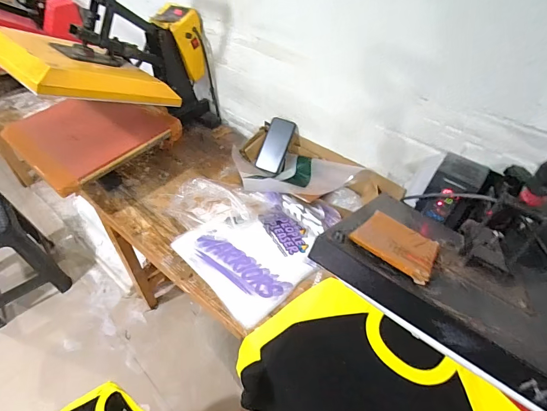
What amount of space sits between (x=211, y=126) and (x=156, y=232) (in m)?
0.48

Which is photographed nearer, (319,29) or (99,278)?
(319,29)

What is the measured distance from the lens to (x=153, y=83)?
0.88m

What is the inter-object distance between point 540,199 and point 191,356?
1.30 m

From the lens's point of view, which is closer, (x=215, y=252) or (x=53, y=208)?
(x=215, y=252)

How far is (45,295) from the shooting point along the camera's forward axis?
1.42 metres

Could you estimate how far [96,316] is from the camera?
142.7 centimetres

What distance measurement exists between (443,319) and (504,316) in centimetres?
10.4

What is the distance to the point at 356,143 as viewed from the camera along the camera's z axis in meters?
0.92

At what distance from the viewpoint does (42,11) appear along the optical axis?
127.1 centimetres

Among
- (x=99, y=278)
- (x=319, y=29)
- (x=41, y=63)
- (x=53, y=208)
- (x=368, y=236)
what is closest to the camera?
(x=368, y=236)

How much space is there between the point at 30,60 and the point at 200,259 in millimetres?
559

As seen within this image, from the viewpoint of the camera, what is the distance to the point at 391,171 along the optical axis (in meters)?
0.90

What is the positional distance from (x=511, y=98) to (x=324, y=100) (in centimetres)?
42.0

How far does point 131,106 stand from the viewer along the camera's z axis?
2.983 feet

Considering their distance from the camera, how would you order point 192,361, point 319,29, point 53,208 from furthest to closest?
point 53,208
point 192,361
point 319,29

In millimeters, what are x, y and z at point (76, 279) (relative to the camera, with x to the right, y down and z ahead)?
(-932, 347, 1510)

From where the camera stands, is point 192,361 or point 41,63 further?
point 192,361

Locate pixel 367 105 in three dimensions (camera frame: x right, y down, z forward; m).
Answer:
(0.236, -0.254, 0.851)

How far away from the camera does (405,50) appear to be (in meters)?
0.74

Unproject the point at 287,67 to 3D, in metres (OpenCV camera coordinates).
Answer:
(0.037, -0.388, 0.934)

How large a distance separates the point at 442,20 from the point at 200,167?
0.73m

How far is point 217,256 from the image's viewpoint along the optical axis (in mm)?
830
